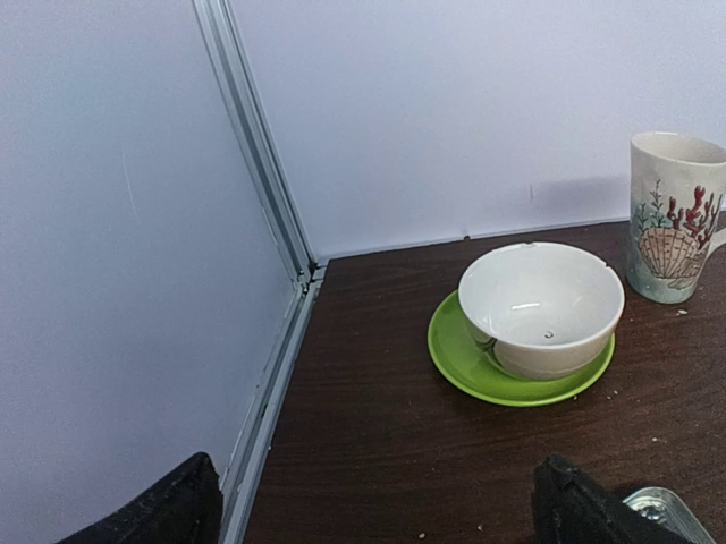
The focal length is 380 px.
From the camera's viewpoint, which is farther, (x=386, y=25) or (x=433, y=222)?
(x=433, y=222)

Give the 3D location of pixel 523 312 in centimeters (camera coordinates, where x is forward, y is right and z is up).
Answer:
(29.2, 12.2, -2.4)

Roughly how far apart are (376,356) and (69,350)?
0.238 meters

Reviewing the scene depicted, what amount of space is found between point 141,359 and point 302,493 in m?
0.144

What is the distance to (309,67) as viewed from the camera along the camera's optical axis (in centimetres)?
38.9

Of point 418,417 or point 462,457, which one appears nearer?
point 462,457

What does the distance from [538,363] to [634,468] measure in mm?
99

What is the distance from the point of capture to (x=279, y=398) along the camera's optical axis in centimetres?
31.1

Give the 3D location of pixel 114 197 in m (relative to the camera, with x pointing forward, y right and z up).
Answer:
(0.221, -0.181, 0.060)

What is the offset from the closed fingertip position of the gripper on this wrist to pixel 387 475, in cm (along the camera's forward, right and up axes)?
(13.7, 0.9, -7.4)

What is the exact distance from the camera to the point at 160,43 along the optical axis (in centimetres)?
26.7

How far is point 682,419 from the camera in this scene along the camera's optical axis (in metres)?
0.193

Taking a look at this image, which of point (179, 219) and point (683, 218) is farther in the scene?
point (179, 219)

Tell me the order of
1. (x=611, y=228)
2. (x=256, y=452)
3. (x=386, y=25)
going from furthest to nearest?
(x=611, y=228)
(x=386, y=25)
(x=256, y=452)

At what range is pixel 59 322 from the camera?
0.167 m

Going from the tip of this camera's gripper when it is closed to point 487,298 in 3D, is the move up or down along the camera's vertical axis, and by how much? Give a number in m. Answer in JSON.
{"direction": "up", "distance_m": 0.041}

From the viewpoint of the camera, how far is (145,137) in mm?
255

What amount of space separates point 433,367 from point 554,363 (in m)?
0.110

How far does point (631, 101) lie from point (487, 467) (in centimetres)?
43.9

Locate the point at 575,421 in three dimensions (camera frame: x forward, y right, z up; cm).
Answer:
(22.5, 13.9, -9.5)

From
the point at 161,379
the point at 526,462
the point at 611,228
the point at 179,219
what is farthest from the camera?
the point at 611,228

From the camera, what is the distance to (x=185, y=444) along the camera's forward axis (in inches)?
9.95

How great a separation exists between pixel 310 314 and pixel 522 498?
0.279m

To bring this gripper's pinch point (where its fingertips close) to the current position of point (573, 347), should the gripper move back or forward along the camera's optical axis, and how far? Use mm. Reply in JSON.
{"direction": "forward", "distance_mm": 107}

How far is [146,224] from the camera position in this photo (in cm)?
25.5

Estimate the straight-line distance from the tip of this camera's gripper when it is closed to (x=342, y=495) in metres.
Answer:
0.158

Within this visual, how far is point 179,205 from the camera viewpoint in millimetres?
297
